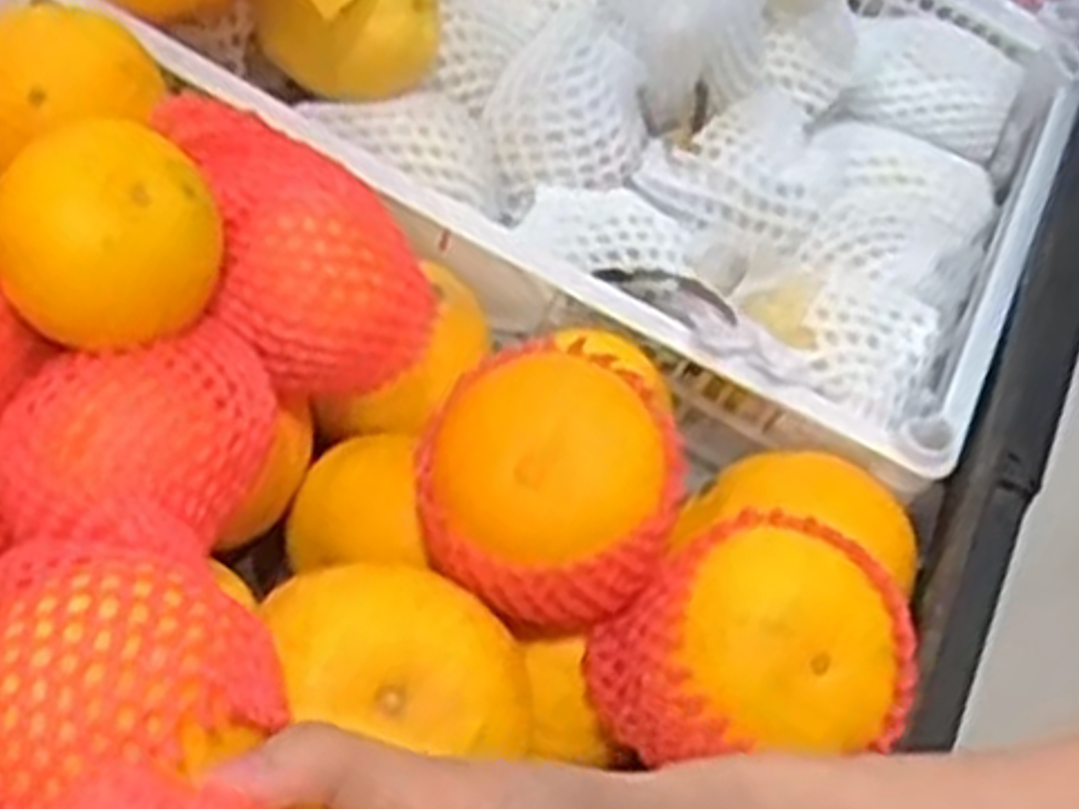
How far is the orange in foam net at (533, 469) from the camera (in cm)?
52.8
